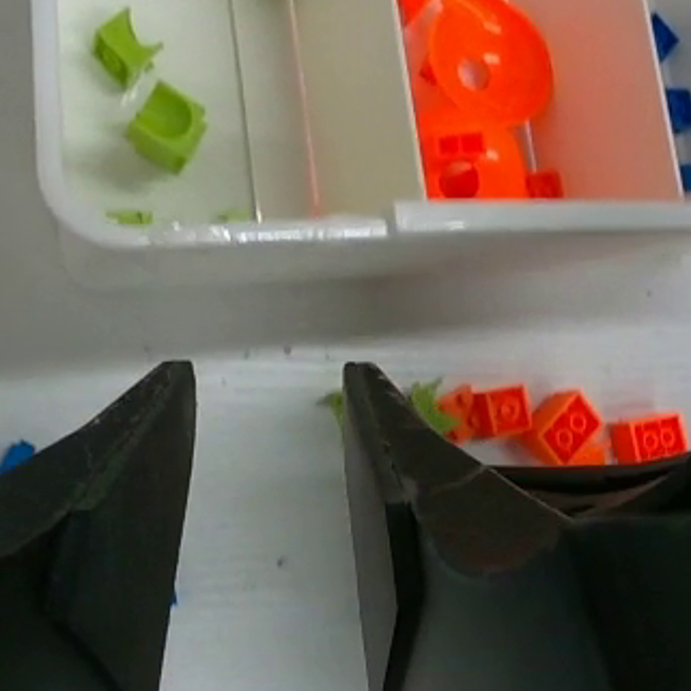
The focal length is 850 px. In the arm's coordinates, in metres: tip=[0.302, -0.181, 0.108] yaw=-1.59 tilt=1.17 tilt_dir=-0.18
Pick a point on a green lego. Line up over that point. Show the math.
Green lego: at (166, 130)
Spot straight below the gripper: (163, 427)
Error right in the picture ≈ -0.008 m
Error up in the picture ≈ 0.079 m
Picture right, in the arm's axes = (cos(yaw), sin(yaw)) = (cos(-1.59), sin(-1.59)) = (-0.019, -1.000)
Picture up, in the arm's axes = (-sin(yaw), cos(yaw)) = (1.000, -0.019)
Move = error right × picture right + error up × picture up = -0.008 × (-0.019, -1.000) + 0.079 × (1.000, -0.019) = (0.079, 0.006) m
Goal = tip + move = (0.302, -0.181) + (0.079, 0.006) = (0.381, -0.175) m
Distance to move = √(0.079² + 0.006²) = 0.079 m
Lined up before moving (within 0.02 m)? 0.079 ≥ 0.02, so no
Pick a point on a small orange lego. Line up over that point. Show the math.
Small orange lego: at (649, 438)
Spot straight below the gripper: (163, 427)
Error right in the picture ≈ 0.170 m
Error up in the picture ≈ -0.001 m
Picture right, in the arm's axes = (cos(yaw), sin(yaw)) = (cos(-1.59), sin(-1.59)) = (-0.019, -1.000)
Picture up, in the arm's axes = (-sin(yaw), cos(yaw)) = (1.000, -0.019)
Move = error right × picture right + error up × picture up = 0.170 × (-0.019, -1.000) + (-0.001) × (1.000, -0.019) = (-0.004, -0.170) m
Goal = tip + move = (0.302, -0.181) + (-0.004, -0.170) = (0.298, -0.351) m
Distance to move = √((-0.004)² + (-0.170)²) = 0.170 m
Lined up before moving (within 0.02 m)? 0.170 ≥ 0.02, so no
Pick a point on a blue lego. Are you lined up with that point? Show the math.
Blue lego: at (687, 108)
Spot straight below the gripper: (163, 427)
Error right in the picture ≈ 0.197 m
Error up in the picture ≈ 0.126 m
Picture right, in the arm's axes = (cos(yaw), sin(yaw)) = (cos(-1.59), sin(-1.59)) = (-0.019, -1.000)
Picture up, in the arm's axes = (-sin(yaw), cos(yaw)) = (1.000, -0.019)
Move = error right × picture right + error up × picture up = 0.197 × (-0.019, -1.000) + 0.126 × (1.000, -0.019) = (0.122, -0.199) m
Goal = tip + move = (0.302, -0.181) + (0.122, -0.199) = (0.424, -0.380) m
Distance to move = √(0.122² + (-0.199)²) = 0.233 m
Lined up (within 0.02 m)? 0.233 ≥ 0.02, so no
